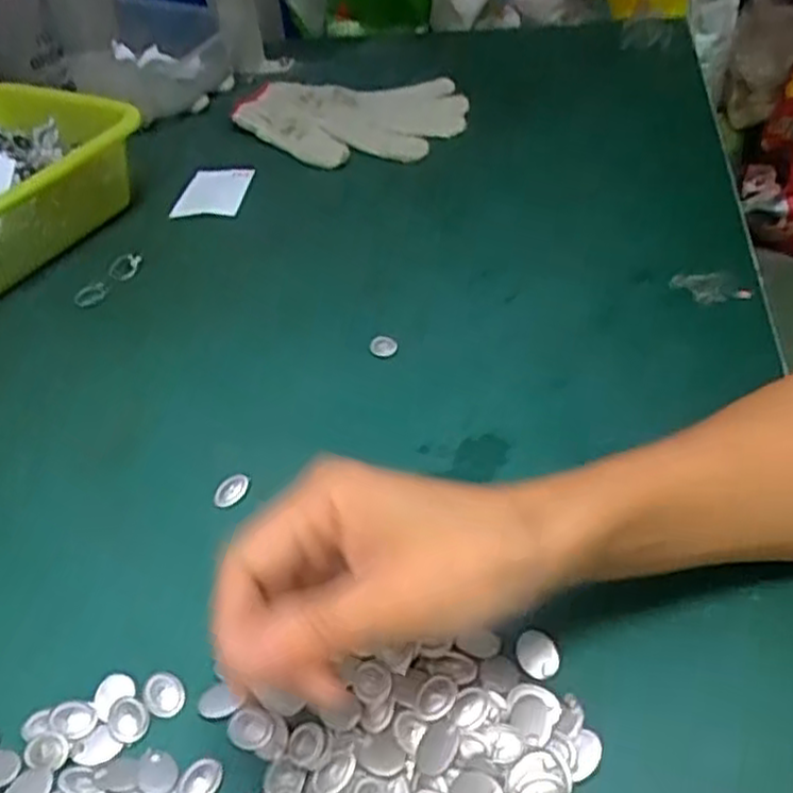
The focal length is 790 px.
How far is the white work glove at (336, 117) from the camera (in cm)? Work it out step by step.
Edge pixels: (232, 121), (466, 117)
Real span ≈ 20.8 cm
Span in pixels = √((466 − 232)² + (121 − 117)²) = 234 px
Depth = focal length × real span ÷ span in pixels = 790 × 20.8 ÷ 234 = 70.2 cm
